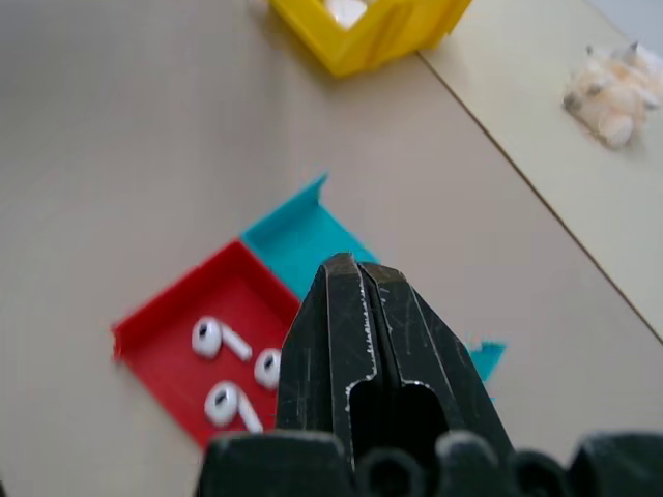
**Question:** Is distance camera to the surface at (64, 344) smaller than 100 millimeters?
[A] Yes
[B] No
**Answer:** [B] No

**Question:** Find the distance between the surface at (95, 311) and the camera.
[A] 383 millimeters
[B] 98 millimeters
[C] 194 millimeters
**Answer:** [C] 194 millimeters

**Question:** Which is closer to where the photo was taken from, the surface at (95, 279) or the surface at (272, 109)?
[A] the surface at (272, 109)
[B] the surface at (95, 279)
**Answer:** [B] the surface at (95, 279)

